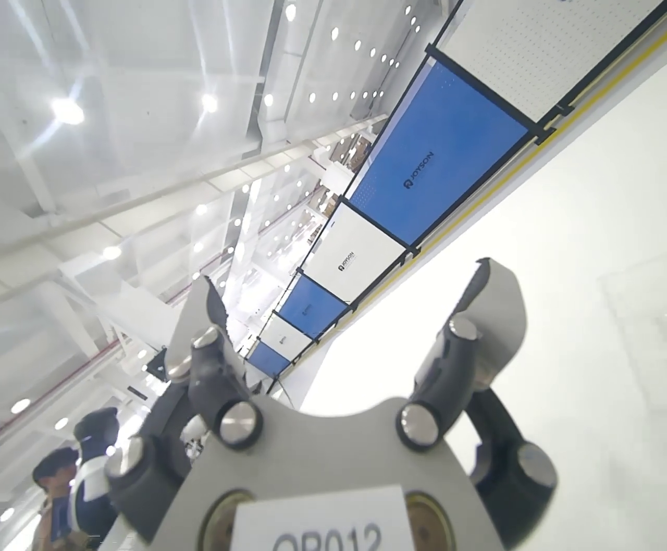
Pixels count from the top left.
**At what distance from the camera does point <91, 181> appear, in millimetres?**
Around 4973 mm.

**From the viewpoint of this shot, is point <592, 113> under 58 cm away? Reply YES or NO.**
NO

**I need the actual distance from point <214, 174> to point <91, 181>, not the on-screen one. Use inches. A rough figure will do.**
approx 113 in

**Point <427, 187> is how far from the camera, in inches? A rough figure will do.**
Estimated at 90 in.

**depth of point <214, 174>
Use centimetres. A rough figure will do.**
That's 718 cm.

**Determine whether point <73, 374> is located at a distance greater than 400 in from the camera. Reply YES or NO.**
NO

